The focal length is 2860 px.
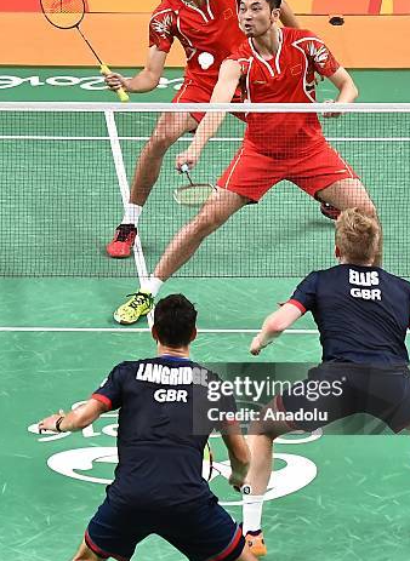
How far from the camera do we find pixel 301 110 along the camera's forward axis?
59.3 feet

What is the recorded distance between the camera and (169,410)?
1150cm

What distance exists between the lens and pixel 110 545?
1153 centimetres

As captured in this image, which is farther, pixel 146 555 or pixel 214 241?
pixel 214 241

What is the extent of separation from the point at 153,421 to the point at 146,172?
9.14m

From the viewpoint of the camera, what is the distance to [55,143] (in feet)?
81.6

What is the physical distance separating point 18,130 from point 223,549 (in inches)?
564

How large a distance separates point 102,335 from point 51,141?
6.57 meters

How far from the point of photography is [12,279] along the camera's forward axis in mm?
20199

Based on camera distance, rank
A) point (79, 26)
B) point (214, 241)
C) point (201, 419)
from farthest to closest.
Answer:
point (79, 26) → point (214, 241) → point (201, 419)

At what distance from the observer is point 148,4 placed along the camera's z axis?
29.4 meters

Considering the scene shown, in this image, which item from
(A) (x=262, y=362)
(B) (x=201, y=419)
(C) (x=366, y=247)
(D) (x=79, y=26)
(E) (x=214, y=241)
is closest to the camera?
(B) (x=201, y=419)

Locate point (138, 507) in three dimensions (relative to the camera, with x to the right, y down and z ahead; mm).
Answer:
(-261, 896, 11310)

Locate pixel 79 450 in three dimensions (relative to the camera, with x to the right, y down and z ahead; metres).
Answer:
(-0.69, 0.94, 15.80)

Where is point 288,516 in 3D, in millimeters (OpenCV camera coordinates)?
(423, 1203, 14562)

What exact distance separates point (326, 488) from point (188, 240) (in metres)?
3.72

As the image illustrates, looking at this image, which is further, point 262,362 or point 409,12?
point 409,12

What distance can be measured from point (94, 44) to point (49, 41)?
46cm

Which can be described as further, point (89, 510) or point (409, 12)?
point (409, 12)

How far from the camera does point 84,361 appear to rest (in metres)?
17.8

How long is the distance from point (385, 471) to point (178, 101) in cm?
576

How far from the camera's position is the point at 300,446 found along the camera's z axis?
15957 millimetres

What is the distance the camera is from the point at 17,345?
59.9 feet
